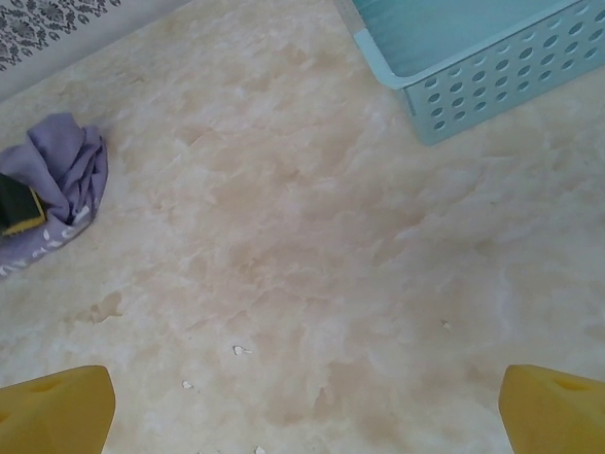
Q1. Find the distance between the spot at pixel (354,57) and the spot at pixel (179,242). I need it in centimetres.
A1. 24.1

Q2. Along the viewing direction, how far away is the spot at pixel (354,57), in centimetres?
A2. 38.5

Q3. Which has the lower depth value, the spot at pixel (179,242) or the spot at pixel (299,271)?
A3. spot at pixel (299,271)

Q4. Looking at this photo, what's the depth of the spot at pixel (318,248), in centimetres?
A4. 31.7

